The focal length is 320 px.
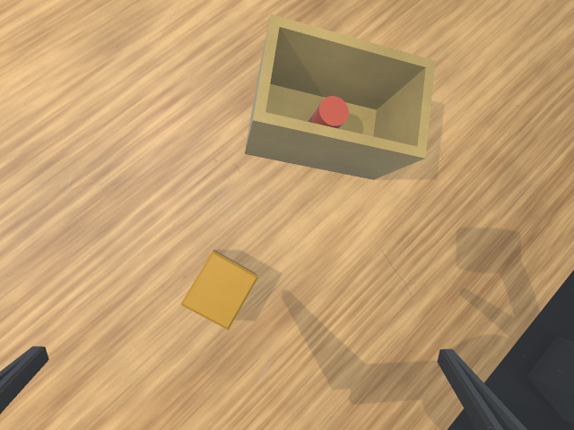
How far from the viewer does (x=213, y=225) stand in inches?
8.81

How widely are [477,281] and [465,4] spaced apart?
239 millimetres

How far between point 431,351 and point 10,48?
0.363 metres

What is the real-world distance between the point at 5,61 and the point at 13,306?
0.513 feet

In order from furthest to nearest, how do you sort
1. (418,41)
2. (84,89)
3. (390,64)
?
(418,41) > (84,89) > (390,64)

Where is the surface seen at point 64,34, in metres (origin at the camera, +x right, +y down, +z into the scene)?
(-0.149, -0.121, 0.215)

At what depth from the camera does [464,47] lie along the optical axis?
10.92 inches

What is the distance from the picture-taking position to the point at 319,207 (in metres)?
0.240

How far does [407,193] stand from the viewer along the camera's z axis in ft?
0.837

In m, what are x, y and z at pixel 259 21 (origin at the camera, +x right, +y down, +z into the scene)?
(-0.021, -0.146, 0.243)

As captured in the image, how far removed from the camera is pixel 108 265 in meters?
0.209

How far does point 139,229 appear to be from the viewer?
214 millimetres

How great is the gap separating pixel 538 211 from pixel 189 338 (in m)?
0.302

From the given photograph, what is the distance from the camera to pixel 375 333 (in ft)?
0.788

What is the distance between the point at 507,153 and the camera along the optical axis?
0.277 metres

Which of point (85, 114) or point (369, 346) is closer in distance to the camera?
point (85, 114)

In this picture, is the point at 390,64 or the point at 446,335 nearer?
the point at 390,64
